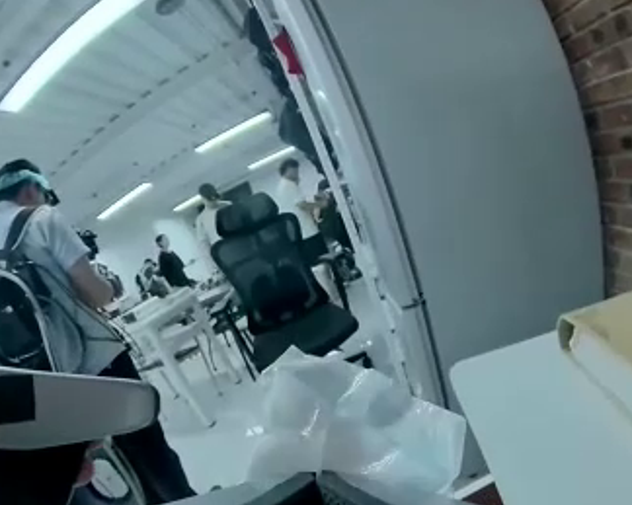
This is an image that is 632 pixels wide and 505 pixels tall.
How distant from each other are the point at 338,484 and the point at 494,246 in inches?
25.22

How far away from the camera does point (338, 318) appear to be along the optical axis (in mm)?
1335

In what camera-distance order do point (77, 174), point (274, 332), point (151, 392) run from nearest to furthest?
point (151, 392) → point (274, 332) → point (77, 174)

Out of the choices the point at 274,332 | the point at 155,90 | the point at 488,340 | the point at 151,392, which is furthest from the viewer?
the point at 155,90

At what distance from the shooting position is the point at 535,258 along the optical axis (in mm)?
583

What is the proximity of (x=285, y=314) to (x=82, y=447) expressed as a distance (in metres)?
1.541

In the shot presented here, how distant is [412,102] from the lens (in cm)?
55.9

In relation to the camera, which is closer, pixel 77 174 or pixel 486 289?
pixel 486 289

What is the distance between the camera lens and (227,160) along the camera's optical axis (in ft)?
14.185

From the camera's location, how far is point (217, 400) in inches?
73.54

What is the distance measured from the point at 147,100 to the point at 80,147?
3.372ft

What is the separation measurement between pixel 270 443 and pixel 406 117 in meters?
0.607

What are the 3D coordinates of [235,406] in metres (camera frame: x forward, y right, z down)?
(1.725, -0.547, 0.989)

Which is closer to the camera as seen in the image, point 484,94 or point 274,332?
point 484,94

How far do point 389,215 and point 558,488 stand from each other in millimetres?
531

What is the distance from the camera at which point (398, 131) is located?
1.872 ft

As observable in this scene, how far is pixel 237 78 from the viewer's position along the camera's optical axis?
355.2 centimetres

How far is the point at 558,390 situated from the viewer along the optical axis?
7.32 inches

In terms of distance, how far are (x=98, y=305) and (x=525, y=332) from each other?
113.2 cm

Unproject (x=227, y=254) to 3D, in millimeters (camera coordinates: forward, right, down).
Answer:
(1622, -489, 1)

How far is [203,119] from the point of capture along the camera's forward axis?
13.599 feet

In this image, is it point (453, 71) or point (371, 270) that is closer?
point (453, 71)

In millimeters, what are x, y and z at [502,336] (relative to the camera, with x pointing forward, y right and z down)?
(616, 450, 184)
